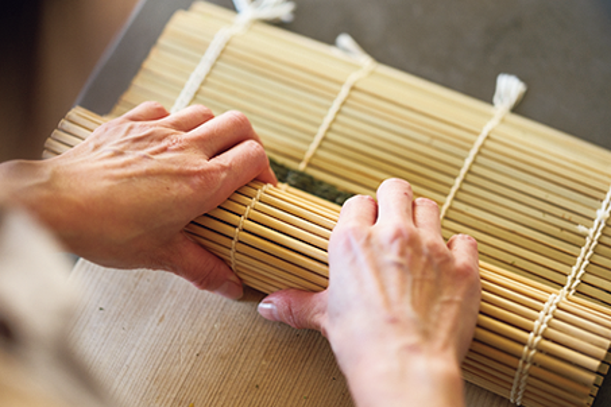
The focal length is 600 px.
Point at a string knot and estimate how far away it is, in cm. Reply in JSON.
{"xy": [507, 92], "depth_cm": 37.3}
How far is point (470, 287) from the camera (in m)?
0.253
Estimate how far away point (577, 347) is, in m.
0.254
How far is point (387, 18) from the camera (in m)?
0.400
